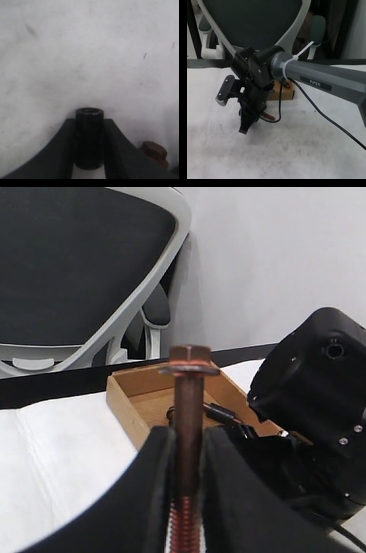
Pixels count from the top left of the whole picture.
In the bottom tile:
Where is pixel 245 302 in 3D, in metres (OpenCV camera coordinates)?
(0.196, -0.214, 1.181)

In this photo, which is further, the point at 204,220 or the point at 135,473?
the point at 204,220

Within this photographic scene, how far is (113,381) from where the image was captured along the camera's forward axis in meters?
0.45

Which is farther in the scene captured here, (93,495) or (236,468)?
(93,495)

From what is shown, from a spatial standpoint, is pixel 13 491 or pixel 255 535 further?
pixel 13 491

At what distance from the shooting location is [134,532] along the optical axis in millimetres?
65

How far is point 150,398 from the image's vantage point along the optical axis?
0.49 metres

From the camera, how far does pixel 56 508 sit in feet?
1.12

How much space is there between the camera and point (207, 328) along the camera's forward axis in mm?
1377

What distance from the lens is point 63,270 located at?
2.110ft

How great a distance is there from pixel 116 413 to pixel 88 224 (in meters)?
0.34

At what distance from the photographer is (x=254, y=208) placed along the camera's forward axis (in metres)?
1.06

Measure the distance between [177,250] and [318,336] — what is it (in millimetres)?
544

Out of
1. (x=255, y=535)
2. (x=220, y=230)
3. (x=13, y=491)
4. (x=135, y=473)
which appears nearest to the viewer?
(x=255, y=535)

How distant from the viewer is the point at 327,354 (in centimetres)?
21.8

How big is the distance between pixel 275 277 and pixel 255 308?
121 millimetres

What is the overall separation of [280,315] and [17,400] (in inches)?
31.85

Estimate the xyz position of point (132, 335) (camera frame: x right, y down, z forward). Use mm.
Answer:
(-131, -91, 981)

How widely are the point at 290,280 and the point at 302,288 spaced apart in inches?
1.74

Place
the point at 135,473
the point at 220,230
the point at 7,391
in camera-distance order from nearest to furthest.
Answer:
1. the point at 135,473
2. the point at 7,391
3. the point at 220,230

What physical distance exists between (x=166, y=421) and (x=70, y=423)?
0.368ft

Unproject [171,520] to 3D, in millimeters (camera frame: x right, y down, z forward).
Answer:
(-3, 46, 117)

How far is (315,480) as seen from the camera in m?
0.25
